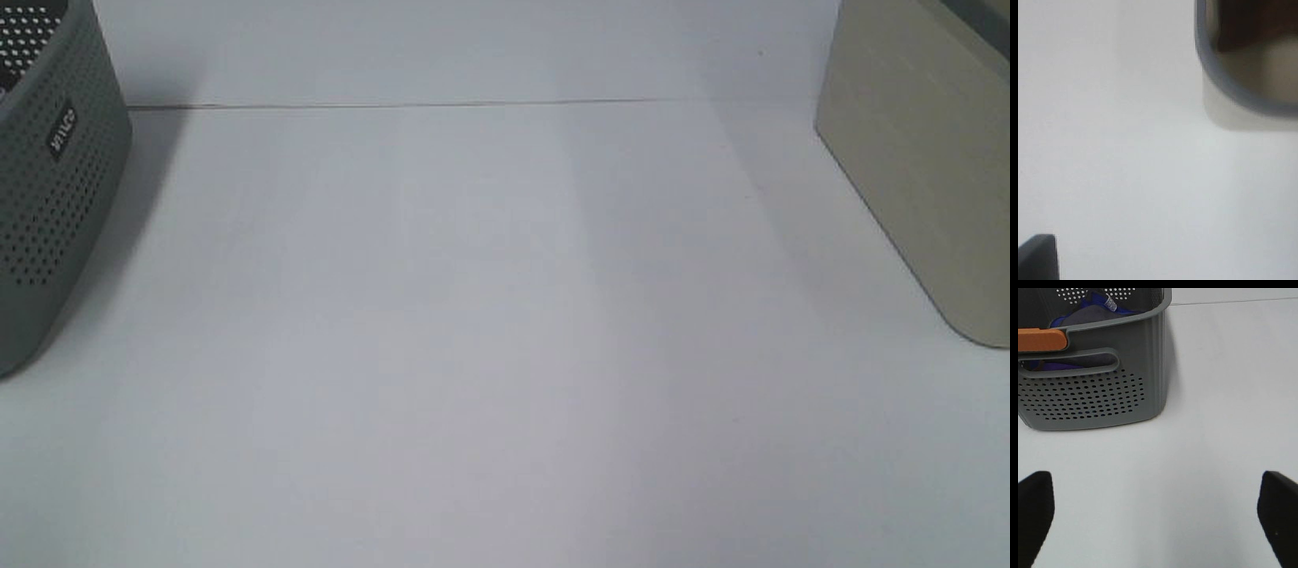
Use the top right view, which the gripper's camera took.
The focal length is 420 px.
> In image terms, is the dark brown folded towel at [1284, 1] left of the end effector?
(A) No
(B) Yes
A
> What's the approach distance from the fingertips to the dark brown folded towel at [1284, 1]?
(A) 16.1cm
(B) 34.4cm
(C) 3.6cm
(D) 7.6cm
B
